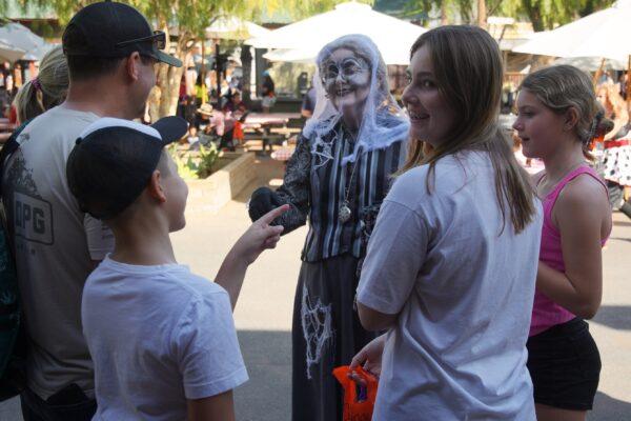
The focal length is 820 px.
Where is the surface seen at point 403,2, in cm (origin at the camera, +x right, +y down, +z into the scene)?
(273, -646, 2545)

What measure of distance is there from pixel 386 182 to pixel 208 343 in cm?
180

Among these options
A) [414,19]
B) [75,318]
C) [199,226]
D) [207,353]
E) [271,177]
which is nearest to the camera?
[207,353]

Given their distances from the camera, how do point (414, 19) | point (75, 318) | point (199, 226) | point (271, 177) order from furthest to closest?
point (414, 19), point (271, 177), point (199, 226), point (75, 318)

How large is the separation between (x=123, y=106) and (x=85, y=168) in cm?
65

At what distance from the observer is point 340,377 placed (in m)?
2.40

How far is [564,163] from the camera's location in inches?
107

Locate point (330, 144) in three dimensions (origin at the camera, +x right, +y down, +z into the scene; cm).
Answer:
(7, -28, 352)

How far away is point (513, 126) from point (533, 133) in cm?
9

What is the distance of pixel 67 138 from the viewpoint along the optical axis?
2281 mm

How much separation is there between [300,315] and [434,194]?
1817 mm

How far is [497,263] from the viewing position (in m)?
1.93

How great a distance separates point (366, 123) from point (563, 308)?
121cm

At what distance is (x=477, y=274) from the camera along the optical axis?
74.9 inches

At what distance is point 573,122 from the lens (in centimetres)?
271

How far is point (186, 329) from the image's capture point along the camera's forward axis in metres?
1.73

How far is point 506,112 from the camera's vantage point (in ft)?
72.8

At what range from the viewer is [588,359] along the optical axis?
8.95 feet

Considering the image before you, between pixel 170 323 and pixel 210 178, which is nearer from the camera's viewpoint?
pixel 170 323

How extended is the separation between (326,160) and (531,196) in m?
1.56

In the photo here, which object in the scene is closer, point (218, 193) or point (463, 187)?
point (463, 187)

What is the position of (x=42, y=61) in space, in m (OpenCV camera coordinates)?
(-0.95, -0.52, 2.85)

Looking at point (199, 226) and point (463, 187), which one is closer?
point (463, 187)
